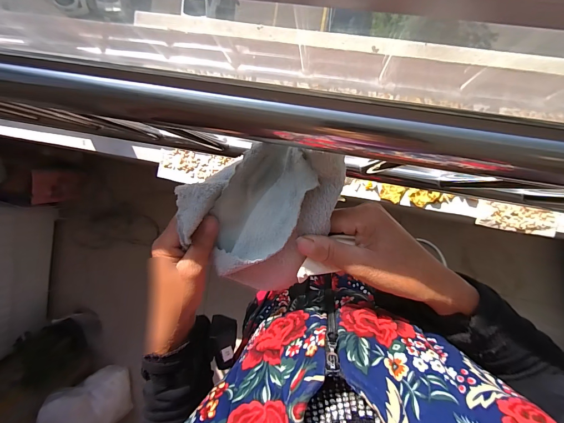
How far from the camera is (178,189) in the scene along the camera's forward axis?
286 millimetres

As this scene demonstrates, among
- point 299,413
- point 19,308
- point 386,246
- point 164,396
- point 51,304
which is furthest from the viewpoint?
point 51,304

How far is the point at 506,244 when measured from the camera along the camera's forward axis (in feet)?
4.00

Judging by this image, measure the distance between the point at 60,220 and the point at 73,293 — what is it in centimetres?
35.9

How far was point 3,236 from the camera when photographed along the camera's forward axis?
1.16 m

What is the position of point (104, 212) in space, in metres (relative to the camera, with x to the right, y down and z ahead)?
(-0.841, 0.007, 1.493)

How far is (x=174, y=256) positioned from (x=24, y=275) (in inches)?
53.64

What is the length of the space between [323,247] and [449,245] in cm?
123.6

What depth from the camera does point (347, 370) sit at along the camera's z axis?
22.2 cm

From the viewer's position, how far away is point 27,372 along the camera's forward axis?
1.21m

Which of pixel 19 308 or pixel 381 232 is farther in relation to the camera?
pixel 19 308

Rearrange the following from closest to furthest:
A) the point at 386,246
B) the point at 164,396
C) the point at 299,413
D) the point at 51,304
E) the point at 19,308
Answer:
the point at 299,413
the point at 386,246
the point at 164,396
the point at 19,308
the point at 51,304

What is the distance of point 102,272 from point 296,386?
1616 mm

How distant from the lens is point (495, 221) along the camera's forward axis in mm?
656

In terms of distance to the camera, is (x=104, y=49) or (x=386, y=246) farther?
(x=104, y=49)

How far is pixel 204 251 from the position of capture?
12.07 inches

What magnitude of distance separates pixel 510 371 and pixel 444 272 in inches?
5.14

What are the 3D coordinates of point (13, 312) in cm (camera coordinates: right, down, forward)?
(-106.8, 40.1, 125.3)

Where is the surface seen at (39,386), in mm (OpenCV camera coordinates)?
(-920, 663, 1193)

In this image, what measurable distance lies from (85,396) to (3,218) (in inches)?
29.84

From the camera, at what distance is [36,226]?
128.8 cm

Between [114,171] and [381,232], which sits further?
[114,171]

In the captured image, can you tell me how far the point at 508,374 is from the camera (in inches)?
11.72
